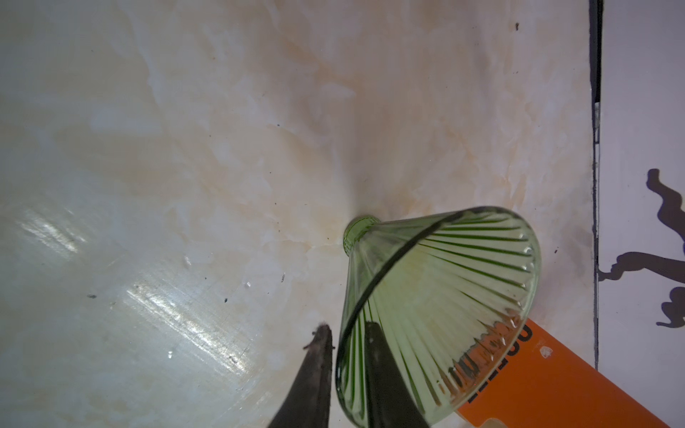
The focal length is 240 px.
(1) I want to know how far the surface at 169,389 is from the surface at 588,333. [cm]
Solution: 53.0 cm.
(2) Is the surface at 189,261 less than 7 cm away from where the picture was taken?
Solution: No.
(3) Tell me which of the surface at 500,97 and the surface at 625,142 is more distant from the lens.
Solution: The surface at 625,142.
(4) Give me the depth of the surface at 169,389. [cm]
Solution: 14.3 cm.
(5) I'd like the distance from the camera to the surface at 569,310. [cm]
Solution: 31.5 cm.
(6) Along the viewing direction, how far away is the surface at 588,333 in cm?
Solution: 36.4 cm.
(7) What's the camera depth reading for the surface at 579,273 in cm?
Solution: 29.3 cm.
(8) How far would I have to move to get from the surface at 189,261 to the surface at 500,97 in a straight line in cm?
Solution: 22.0 cm.
